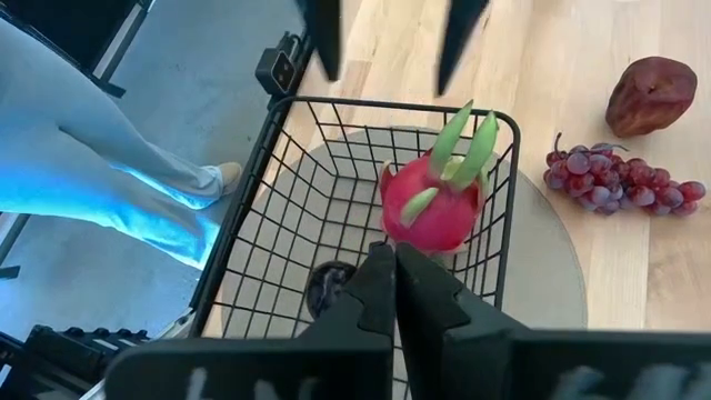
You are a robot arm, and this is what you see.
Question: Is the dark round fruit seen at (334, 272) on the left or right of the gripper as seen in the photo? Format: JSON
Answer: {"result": "left"}

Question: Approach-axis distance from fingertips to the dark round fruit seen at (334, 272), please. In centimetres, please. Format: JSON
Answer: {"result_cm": 19.5}

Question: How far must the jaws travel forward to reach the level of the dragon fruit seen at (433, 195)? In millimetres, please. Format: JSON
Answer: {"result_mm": 177}

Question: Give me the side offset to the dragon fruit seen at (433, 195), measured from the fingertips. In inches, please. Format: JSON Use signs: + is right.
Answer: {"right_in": 2.1}

